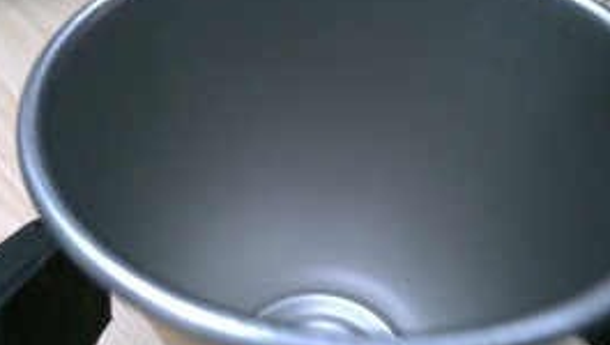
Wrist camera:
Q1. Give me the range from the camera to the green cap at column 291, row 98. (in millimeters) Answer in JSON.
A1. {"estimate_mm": null}

Q2. Is the surface at column 44, row 21 in excess of 360 millimetres from the lens? Answer in JSON.
A2. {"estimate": false}

Q3. I want to know how far the cup at column 355, row 141 is from the camera. (in millimeters) Answer in JSON.
A3. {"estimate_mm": 118}

